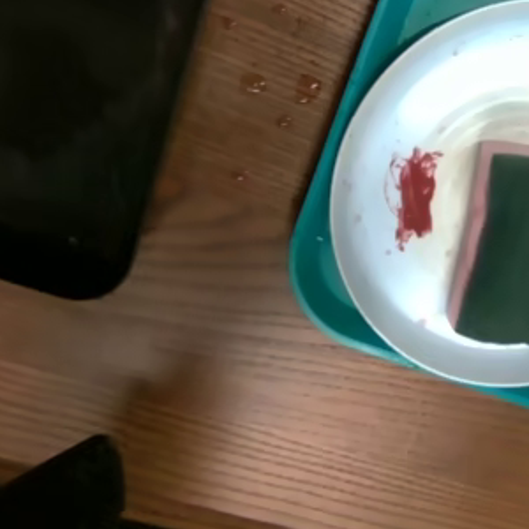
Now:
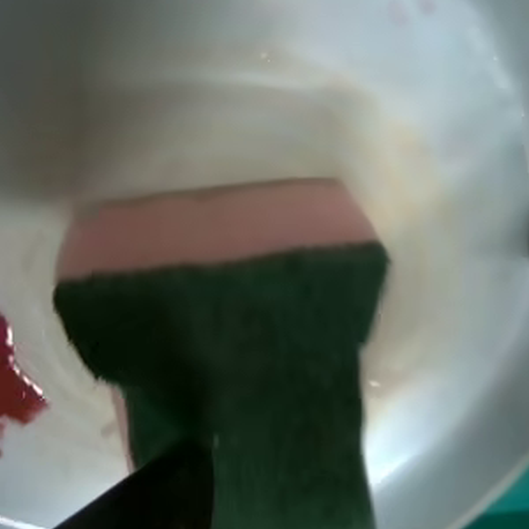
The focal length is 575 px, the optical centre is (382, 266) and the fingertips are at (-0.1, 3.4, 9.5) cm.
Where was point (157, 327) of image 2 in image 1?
[522, 181]
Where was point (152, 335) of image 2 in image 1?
[519, 184]
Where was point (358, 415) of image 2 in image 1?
out of view
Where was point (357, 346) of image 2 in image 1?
out of view
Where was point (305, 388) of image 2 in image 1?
out of view
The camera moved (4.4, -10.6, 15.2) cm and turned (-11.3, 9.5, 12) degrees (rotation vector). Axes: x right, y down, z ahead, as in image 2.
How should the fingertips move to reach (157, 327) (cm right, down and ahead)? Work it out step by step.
In image 1: (522, 181)
Lens distortion: small
Corrected for the turn = (522, 181) rotated by (11.3, -9.5, -12) degrees = (396, 46)
Parallax in y = 46 − 327 = -281 px
Pixels from centre = 46 − 266 = -220 px
Depth = (focal length × move down − pixels from centre × move ahead) ÷ parallax = (575 × (-10.6) − (-220) × 15.2) ÷ (-281) = (-6095 − (-3344)) ÷ (-281) = -2751 ÷ (-281) = 9.8 cm
Right of the camera = (x − centre x) × depth ÷ focal length = (157 − 382) × 9.8 ÷ 575 = -3.8 cm
Down from the camera = (y − centre y) × depth ÷ focal length = (327 − 266) × 9.8 ÷ 575 = 1.0 cm
Offset = (right, down, depth) − fingertips = (-3.8, 1.0, 9.8) − (-0.1, 3.4, 9.5) = (-3.7, -2.4, 0.3) cm
Between the fingers? no
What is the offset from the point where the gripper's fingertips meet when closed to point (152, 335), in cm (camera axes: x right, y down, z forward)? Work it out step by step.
In image 1: (519, 184)
Lens distortion: small
Corrected for the turn = (519, 184) rotated by (11.3, -9.5, -12) degrees = (394, 49)
Parallax in y = 49 − 335 = -286 px
Pixels from centre = 49 − 266 = -217 px
Depth = (focal length × move down − pixels from centre × move ahead) ÷ parallax = (575 × (-10.6) − (-217) × 15.2) ÷ (-286) = (-6095 − (-3298.4)) ÷ (-286) = -2796.6 ÷ (-286) = 9.8 cm
Right of the camera = (x − centre x) × depth ÷ focal length = (152 − 382) × 9.8 ÷ 575 = -3.9 cm
Down from the camera = (y − centre y) × depth ÷ focal length = (335 − 266) × 9.8 ÷ 575 = 1.2 cm
Offset = (right, down, depth) − fingertips = (-3.9, 1.2, 9.8) − (-0.1, 3.4, 9.5) = (-3.8, -2.2, 0.3) cm
Between the fingers? maybe
